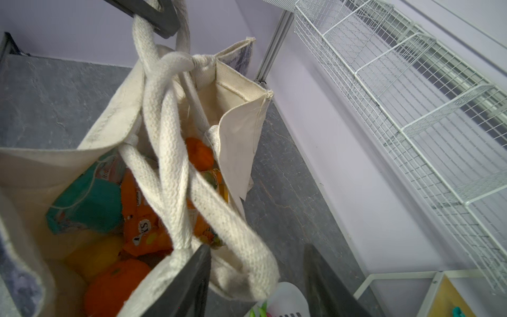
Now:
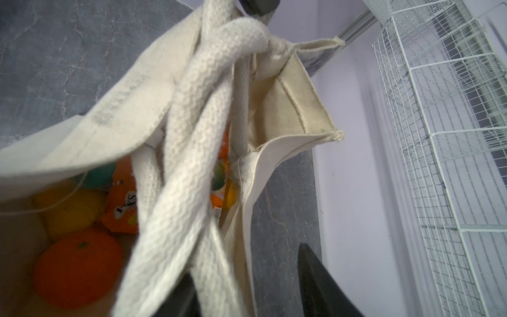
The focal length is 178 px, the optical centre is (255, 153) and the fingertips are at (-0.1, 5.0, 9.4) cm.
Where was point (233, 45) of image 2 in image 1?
[164, 71]
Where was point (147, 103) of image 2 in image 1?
[120, 121]
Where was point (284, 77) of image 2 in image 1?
[219, 79]
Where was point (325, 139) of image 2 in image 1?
[264, 101]
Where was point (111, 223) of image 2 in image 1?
[133, 250]
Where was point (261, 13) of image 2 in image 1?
[172, 34]
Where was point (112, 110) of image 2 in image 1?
[99, 131]
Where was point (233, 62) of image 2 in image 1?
[169, 79]
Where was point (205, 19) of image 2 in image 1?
[145, 63]
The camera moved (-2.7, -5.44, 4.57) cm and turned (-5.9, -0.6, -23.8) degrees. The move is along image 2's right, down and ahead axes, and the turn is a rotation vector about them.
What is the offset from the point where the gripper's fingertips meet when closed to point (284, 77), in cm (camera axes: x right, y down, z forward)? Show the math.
Same point in image 1: (219, 79)
Lens distortion: small
Corrected for the turn = (219, 79) rotated by (5.9, 0.6, 23.8) degrees = (258, 49)
Parallax in y = 49 − 77 = -28 px
Pixels from centre = 49 − 153 = -104 px
Depth = (focal length × move down − pixels from centre × move ahead) ÷ parallax = (178 × (-5.44) − (-104) × 4.57) ÷ (-28) = (-968.32 − (-475.28)) ÷ (-28) = -493.04 ÷ (-28) = 17.6 cm
Right of the camera ≈ 2.8 cm
Down from the camera ≈ -7.0 cm
Offset = (right, down, depth) − fingertips = (2.8, -7.0, 17.6) − (-0.1, 5.0, 9.4) = (2.9, -12.0, 8.2) cm
Between the fingers? no
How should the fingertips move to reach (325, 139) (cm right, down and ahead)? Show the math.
Same point in image 1: (264, 101)
Lens distortion: small
Corrected for the turn = (264, 101) rotated by (5.9, 0.6, 23.8) degrees = (291, 90)
Parallax in y = 90 − 139 = -49 px
Pixels from centre = 90 − 153 = -63 px
Depth = (focal length × move down − pixels from centre × move ahead) ÷ parallax = (178 × (-5.44) − (-63) × 4.57) ÷ (-49) = (-968.32 − (-287.91)) ÷ (-49) = -680.41 ÷ (-49) = 13.9 cm
Right of the camera = (x − centre x) × depth ÷ focal length = (325 − 255) × 13.9 ÷ 178 = 5.5 cm
Down from the camera = (y − centre y) × depth ÷ focal length = (139 − 153) × 13.9 ÷ 178 = -1.1 cm
Offset = (right, down, depth) − fingertips = (5.5, -1.1, 13.9) − (-0.1, 5.0, 9.4) = (5.6, -6.1, 4.5) cm
Between the fingers? no
